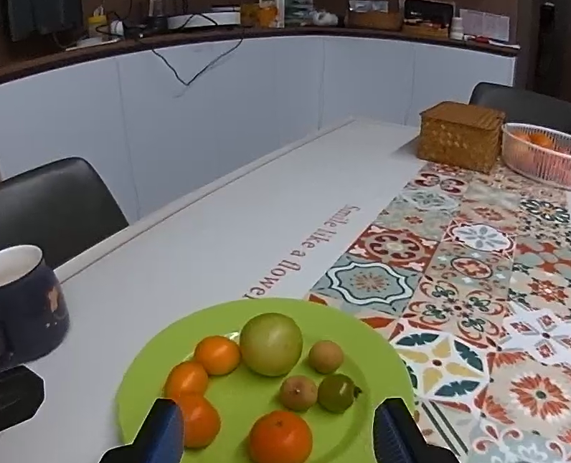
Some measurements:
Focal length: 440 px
Relative to the camera, the spot at pixel [408, 401] sits at a depth of 29 centimeters.
Taking depth into account, the spot at pixel [408, 401] and the spot at pixel [78, 379] are 27 centimeters apart.
Looking at the spot at pixel [78, 379] and the spot at pixel [430, 303], the camera sits closer to the spot at pixel [78, 379].
